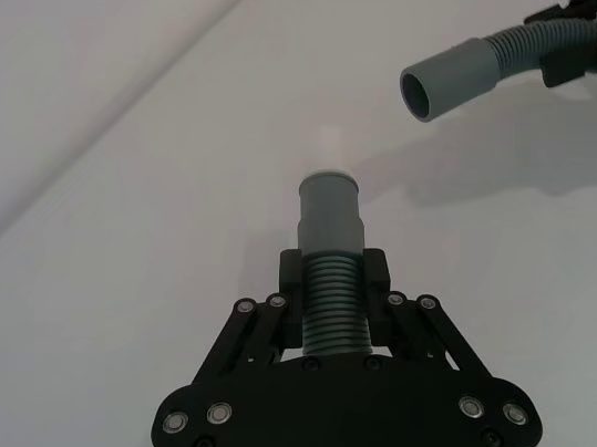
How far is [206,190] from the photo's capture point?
20.5 centimetres

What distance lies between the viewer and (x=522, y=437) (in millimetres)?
88

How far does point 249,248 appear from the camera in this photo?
188 mm

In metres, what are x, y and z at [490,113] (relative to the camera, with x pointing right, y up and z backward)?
(0.111, 0.064, -0.246)

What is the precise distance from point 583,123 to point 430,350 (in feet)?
0.660

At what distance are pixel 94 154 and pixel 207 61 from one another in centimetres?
9.2

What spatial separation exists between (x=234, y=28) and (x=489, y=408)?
0.273m

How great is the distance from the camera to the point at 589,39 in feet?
0.566

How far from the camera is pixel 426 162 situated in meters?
0.222

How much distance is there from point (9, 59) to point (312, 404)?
0.272m

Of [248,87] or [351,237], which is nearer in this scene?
[351,237]

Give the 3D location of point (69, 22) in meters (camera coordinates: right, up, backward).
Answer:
(-0.146, 0.128, -0.278)

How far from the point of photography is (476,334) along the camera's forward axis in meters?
0.168

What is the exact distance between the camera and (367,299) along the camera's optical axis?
145 millimetres

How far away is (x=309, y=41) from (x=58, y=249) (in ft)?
0.636

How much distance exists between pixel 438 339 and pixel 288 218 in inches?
3.61

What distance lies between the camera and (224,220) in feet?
0.643

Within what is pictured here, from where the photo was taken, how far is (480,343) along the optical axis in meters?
0.166

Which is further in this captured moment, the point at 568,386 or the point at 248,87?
the point at 248,87

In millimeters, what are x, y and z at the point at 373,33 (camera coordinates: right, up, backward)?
(51, 129, -290)
